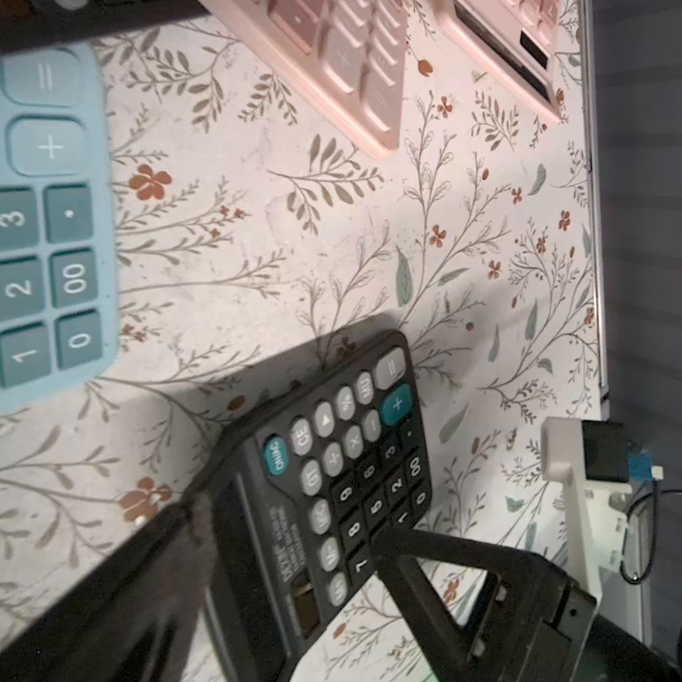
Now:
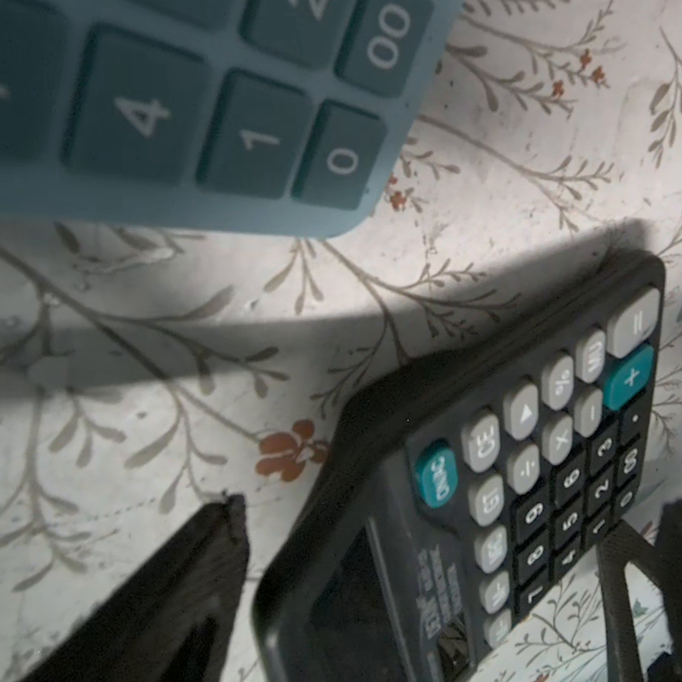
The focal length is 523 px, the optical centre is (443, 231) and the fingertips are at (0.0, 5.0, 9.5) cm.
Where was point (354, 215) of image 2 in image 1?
[103, 359]
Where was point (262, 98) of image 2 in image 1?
[17, 338]
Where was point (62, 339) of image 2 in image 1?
out of view
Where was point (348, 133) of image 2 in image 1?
[76, 327]
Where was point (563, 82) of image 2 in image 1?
[216, 228]
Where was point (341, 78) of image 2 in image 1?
[58, 306]
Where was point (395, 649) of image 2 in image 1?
[267, 594]
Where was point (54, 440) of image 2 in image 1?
out of view
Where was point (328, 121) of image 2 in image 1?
[61, 328]
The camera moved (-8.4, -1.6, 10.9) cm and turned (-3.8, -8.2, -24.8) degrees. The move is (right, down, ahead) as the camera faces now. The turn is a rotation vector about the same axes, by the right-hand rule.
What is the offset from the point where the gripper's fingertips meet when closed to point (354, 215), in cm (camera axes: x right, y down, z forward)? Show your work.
Match in image 1: (103, 359)
Lens distortion: small
Without the rotation = (103, 359) rotated by (3.8, 8.2, 24.8) degrees = (188, 190)
Parallax in x = 188 − 354 = -166 px
Pixels from centre = 188 − 443 = -255 px
Depth = (focal length × move right − pixels from centre × move ahead) ÷ parallax = (523 × (-8.4) − (-255) × 10.9) ÷ (-166) = (-4393.2 − (-2779.5)) ÷ (-166) = -1613.7 ÷ (-166) = 9.7 cm
Right of the camera = (x − centre x) × depth ÷ focal length = (354 − 443) × 9.7 ÷ 523 = -1.7 cm
Down from the camera = (y − centre y) × depth ÷ focal length = (215 − 231) × 9.7 ÷ 523 = -0.3 cm
From the fingertips = (right, down, depth) − fingertips = (-1.7, -0.3, 9.7) − (0.0, 5.0, 9.5) = (-1.7, -5.3, 0.2) cm
Between the fingers? no
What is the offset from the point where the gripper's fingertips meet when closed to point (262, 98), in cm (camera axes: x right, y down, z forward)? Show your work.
Match in image 1: (17, 338)
Lens distortion: small
Without the rotation = (17, 338) rotated by (3.8, 8.2, 24.8) degrees = (130, 140)
Parallax in x = 130 − 262 = -132 px
Pixels from centre = 130 − 443 = -313 px
Depth = (focal length × move right − pixels from centre × move ahead) ÷ parallax = (523 × (-8.4) − (-313) × 10.9) ÷ (-132) = (-4393.2 − (-3411.7)) ÷ (-132) = -981.5 ÷ (-132) = 7.4 cm
Right of the camera = (x − centre x) × depth ÷ focal length = (262 − 443) × 7.4 ÷ 523 = -2.6 cm
Down from the camera = (y − centre y) × depth ÷ focal length = (98 − 231) × 7.4 ÷ 523 = -1.9 cm
From the fingertips = (right, down, depth) − fingertips = (-2.6, -1.9, 7.4) − (0.0, 5.0, 9.5) = (-2.6, -6.9, -2.1) cm
Between the fingers? no
